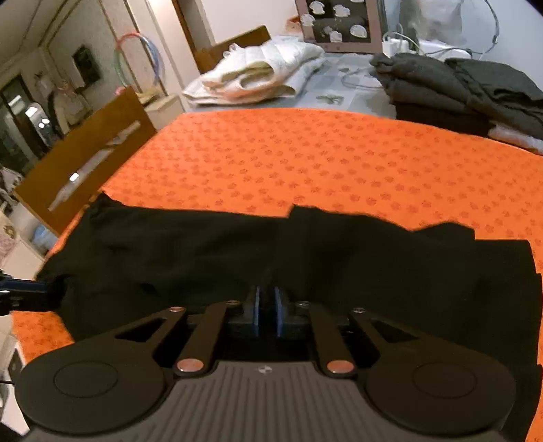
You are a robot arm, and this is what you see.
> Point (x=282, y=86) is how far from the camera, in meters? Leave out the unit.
0.468
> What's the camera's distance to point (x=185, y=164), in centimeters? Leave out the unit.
39.5
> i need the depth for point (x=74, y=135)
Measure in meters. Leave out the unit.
0.486
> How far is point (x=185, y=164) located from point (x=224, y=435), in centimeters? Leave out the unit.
40.6
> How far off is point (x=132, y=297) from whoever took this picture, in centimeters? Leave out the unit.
21.4
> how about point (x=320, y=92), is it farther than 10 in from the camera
Yes
